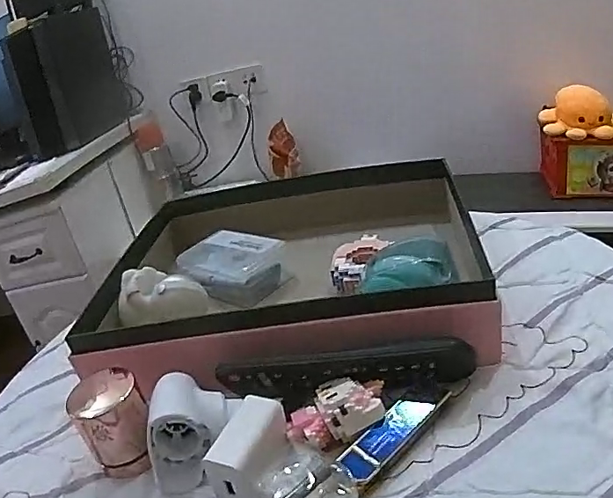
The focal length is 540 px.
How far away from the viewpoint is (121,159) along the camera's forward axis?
4.660 feet

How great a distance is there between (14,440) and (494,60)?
1.38 m

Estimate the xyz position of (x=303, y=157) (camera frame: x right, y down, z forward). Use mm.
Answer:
(-10, -268, 1563)

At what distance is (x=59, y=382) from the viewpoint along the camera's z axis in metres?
0.39

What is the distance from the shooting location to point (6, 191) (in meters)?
1.14

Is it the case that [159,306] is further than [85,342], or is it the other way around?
[159,306]

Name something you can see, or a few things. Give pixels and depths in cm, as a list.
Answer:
- white charger (243, 446): 24.9 cm
- rose-gold jar (108, 420): 27.4 cm
- pink block toy (334, 412): 26.7 cm
- black remote (343, 363): 29.2 cm

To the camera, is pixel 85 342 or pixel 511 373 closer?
pixel 511 373

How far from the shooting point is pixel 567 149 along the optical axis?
1187 millimetres

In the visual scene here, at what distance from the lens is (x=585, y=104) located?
3.746 ft

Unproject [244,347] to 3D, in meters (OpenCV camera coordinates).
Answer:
(-0.037, 0.058, 0.319)

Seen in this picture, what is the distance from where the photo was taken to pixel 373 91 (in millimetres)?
1440

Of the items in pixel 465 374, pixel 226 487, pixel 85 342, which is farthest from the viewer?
pixel 85 342

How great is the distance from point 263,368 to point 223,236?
204 millimetres

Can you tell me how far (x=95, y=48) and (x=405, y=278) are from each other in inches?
53.38

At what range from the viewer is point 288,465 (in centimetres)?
25.5

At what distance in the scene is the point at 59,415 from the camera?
13.90 inches

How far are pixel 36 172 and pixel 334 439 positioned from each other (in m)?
1.18
